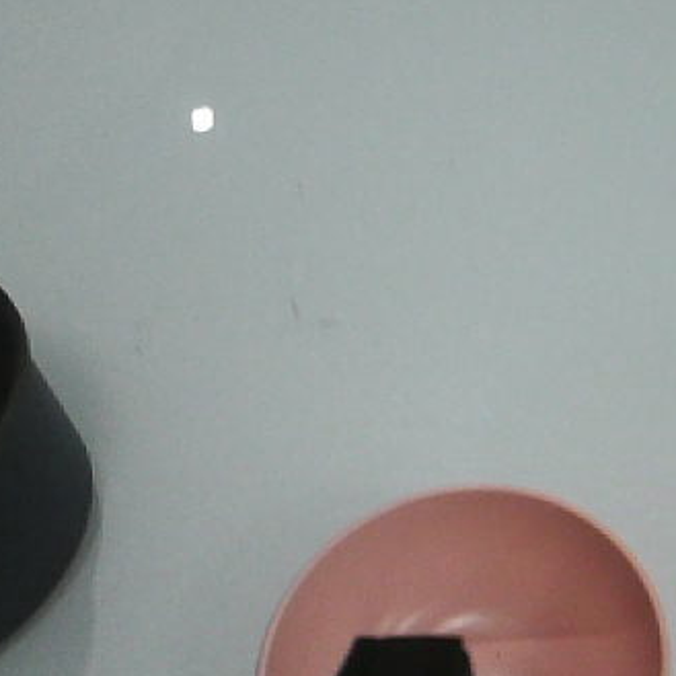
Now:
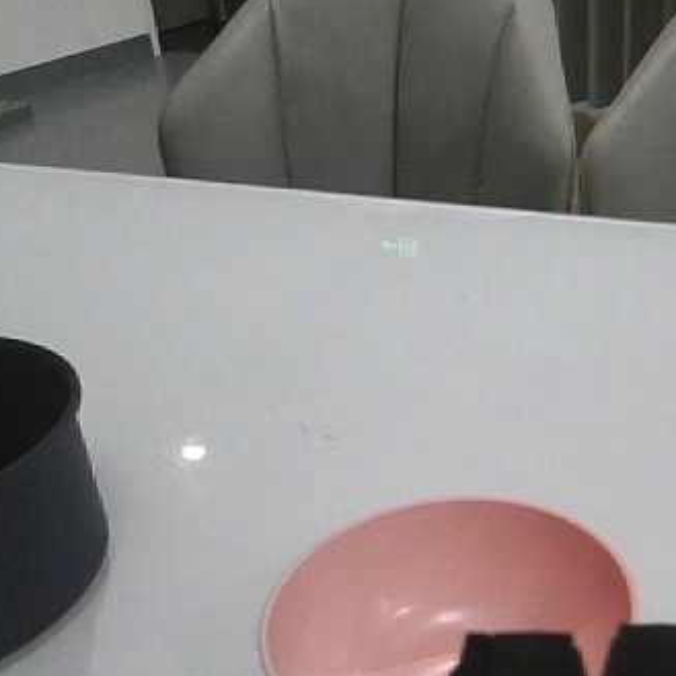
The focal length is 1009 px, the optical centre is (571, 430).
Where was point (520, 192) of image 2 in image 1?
out of view
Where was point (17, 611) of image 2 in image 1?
[2, 603]
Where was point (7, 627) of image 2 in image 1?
out of view
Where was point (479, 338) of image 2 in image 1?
[487, 163]
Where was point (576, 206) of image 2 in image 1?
out of view
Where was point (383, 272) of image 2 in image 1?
[369, 55]
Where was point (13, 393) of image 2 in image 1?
out of view
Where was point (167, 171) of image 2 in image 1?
out of view
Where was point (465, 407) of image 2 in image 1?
[475, 274]
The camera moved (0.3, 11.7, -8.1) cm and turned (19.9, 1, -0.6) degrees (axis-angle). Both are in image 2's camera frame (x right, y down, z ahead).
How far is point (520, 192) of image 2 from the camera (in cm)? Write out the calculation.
Match in image 1: out of view, so can't triangulate
Estimated depth ≈ 110.4 cm
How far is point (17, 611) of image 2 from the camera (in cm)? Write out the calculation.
Match in image 1: (2, 603)
Lens distortion: small
Without the rotation = (2, 603) rotated by (-19.9, -1, 0.6) degrees = (-104, 1001)
Disparity in y = 1001 − 611 = 390 px
Pixels from centre = 1001 − 430 = 571 px
Depth = (focal length × move down − pixels from centre × move ahead) ÷ disparity = (1009 × 11.7 − 571 × (-8.1)) ÷ 390 = (11805.3 − (-4625.1)) ÷ 390 = 16430.4 ÷ 390 = 42.1 cm
